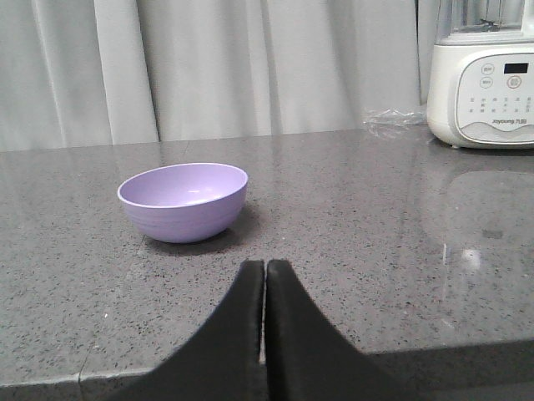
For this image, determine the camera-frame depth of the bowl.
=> around 14.7 inches
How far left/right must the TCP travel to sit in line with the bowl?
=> left 3.0 inches
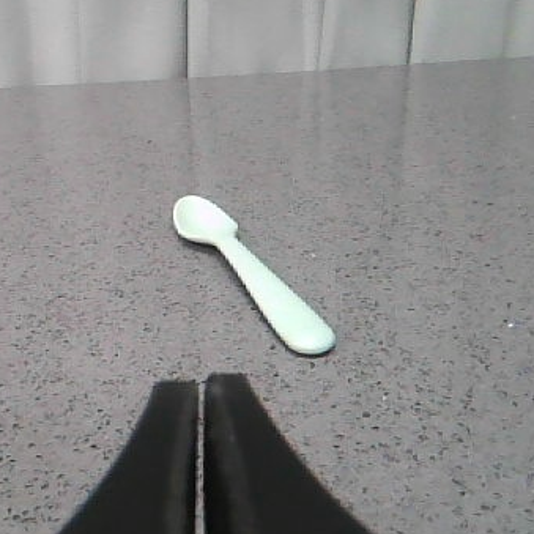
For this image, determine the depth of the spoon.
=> around 16.8 inches
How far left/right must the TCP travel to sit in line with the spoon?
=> right 0.4 inches
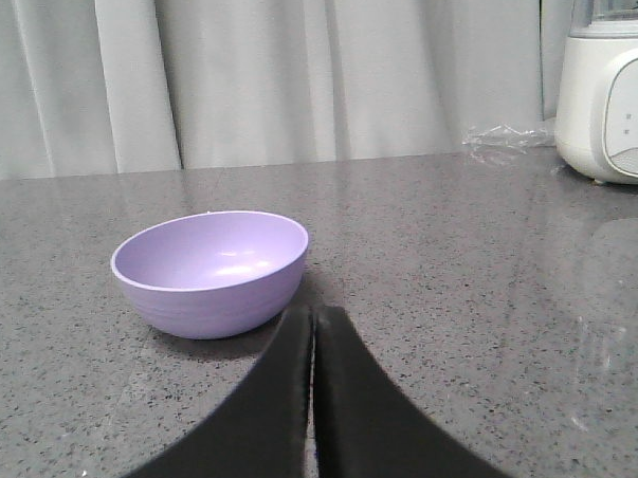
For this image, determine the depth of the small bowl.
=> around 16.1 inches
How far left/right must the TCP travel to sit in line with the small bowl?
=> left 3.2 inches
